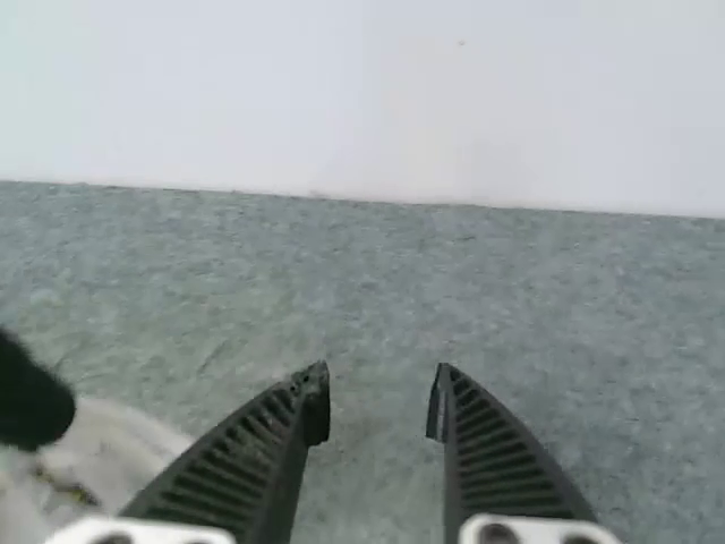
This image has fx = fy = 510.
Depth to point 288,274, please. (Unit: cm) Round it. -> ~41 centimetres
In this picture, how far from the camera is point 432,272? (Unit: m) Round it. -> ~0.40 metres
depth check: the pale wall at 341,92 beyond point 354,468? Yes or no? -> yes
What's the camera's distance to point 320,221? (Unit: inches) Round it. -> ~18 inches
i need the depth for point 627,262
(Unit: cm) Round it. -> ~41 centimetres
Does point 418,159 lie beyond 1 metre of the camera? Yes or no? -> no
